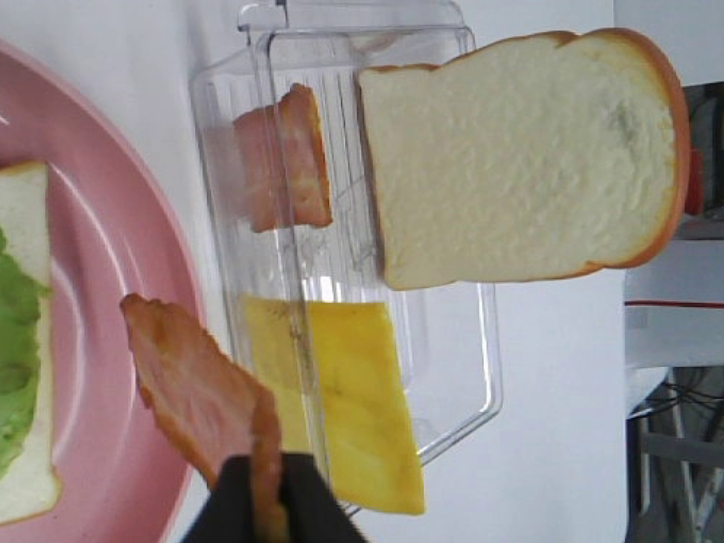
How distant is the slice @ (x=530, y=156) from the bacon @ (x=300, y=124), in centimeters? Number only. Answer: 12.4
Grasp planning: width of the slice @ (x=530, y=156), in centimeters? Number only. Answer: 13.2
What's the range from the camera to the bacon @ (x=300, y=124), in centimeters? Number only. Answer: 22.9
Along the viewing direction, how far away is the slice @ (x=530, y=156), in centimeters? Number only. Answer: 30.3
